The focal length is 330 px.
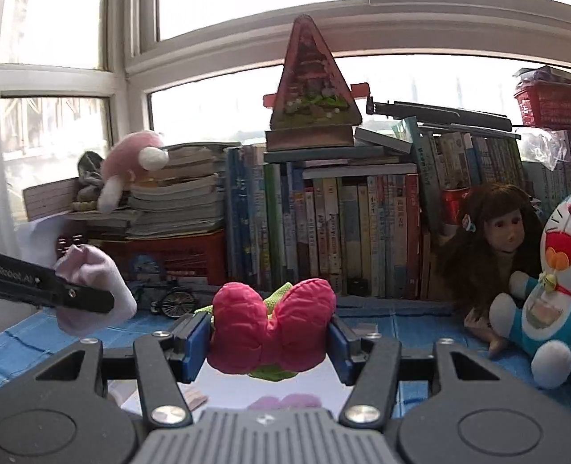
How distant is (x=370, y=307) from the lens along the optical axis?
0.56 meters

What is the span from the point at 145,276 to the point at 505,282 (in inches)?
27.15

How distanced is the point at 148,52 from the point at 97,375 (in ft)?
3.17

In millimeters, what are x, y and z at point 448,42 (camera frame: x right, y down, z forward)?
(373, -428, 596)

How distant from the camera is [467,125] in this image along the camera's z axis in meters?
0.54

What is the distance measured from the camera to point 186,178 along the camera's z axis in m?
0.62

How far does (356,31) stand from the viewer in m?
0.65

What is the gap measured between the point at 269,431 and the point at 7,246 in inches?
28.39

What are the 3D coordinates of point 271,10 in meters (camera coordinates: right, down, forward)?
(-0.026, -0.558, 0.705)

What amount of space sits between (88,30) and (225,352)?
1.01 meters

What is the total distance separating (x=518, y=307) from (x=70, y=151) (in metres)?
0.99

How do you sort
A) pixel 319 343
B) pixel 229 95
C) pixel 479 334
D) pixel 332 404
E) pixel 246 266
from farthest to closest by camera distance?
pixel 229 95
pixel 246 266
pixel 479 334
pixel 332 404
pixel 319 343

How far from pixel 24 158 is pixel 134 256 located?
35.7 centimetres

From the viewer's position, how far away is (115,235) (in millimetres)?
667

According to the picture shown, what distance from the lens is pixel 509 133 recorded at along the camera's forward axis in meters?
0.51

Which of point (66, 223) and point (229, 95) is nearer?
point (66, 223)

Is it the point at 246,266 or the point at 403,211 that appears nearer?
the point at 403,211

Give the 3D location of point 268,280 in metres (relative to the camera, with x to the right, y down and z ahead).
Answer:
(-0.033, 0.094, 0.645)

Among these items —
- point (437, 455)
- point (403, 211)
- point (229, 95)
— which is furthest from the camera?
point (229, 95)

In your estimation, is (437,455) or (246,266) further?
(246,266)

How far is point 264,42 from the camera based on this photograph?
0.71 meters

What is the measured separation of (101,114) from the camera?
2.639ft

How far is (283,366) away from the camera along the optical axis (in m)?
0.13
